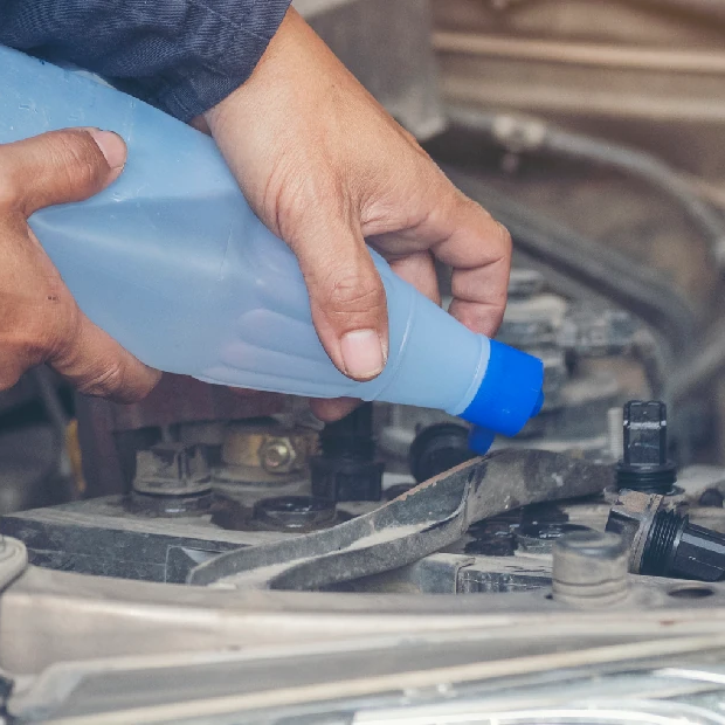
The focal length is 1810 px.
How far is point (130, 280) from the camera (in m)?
0.65
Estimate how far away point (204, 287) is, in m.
0.65
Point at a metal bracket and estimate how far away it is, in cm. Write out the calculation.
Pixel: (409, 522)
Edge pixels: (191, 580), (607, 467)
Apparent size = sqrt((607 - 191)^2 + (580 - 467)^2) = 431 px
Real size: about 14.4 cm
Depth = focal length * real size / apparent size = 1810 * 14.4 / 431 = 60.5 cm
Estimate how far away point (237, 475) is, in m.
0.72
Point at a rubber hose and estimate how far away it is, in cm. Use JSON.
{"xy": [694, 207], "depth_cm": 103.3}
